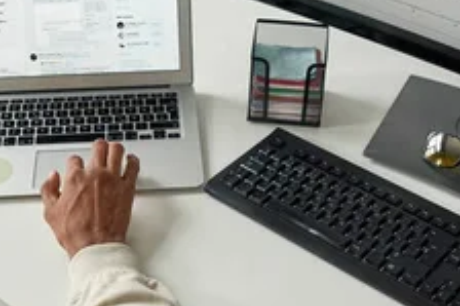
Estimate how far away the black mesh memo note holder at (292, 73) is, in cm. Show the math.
Edges: (288, 20), (288, 126)
Physical size ≈ 13.5 cm
Apparent size = 126 − 20 = 106 px
Focal length ≈ 920 px
Depth = focal length × physical size ÷ apparent size = 920 × 13.5 ÷ 106 = 117.2 cm
